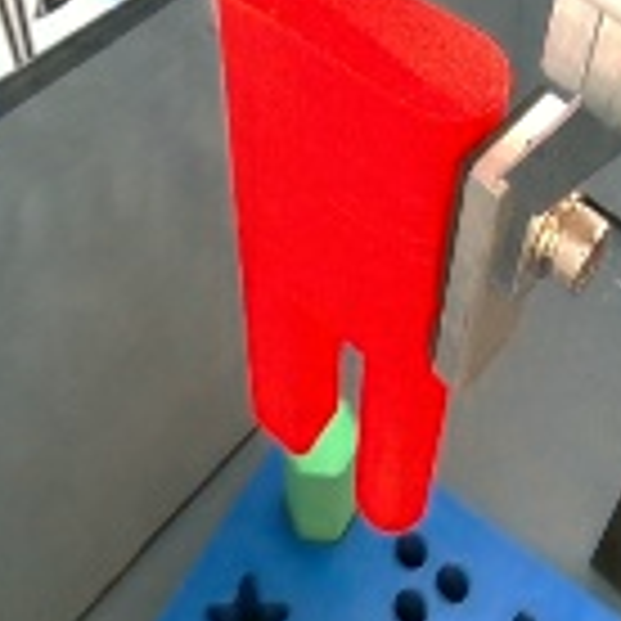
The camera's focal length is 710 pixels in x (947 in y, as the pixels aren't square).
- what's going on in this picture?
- a bright red gripper finger hangs over a green peg-like piece on a blue board with holes in it, with dark grey surfaces around.
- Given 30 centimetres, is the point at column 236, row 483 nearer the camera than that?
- nope
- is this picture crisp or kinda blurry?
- it's a bit soft and blurry, like a low-res image.
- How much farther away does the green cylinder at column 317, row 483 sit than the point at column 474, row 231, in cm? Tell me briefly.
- Around 24.9 centimetres deeper.
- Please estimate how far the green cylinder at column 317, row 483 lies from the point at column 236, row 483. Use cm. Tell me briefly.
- It comes to 12.1 centimetres.
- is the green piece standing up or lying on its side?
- it's standing upright.
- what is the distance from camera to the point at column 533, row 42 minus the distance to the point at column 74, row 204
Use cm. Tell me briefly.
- About 20.7 centimetres further away.
